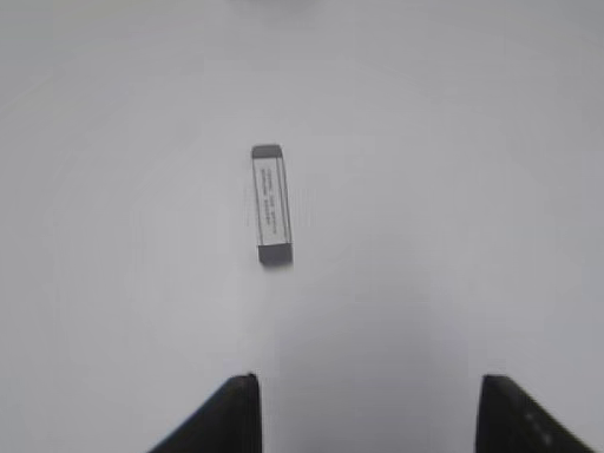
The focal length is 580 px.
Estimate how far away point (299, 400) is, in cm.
24.8
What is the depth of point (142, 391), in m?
0.247
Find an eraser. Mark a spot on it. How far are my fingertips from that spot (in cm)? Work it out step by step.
Where the fingertips would meet: pixel (370, 421), depth ≈ 12.0 cm
Eraser: pixel (273, 207), depth ≈ 26.2 cm
Ahead = object depth − fingertip depth = 26.2 − 12.0 = 14.2 cm
Right of the fingertips ≈ -4.1 cm
Down from the fingertips ≈ -5.8 cm
Total distance = √(ahead² + right² + down²) = √(14.2² + (-4.1)² + (-5.8)²) = 15.9 cm
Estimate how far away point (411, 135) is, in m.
0.278
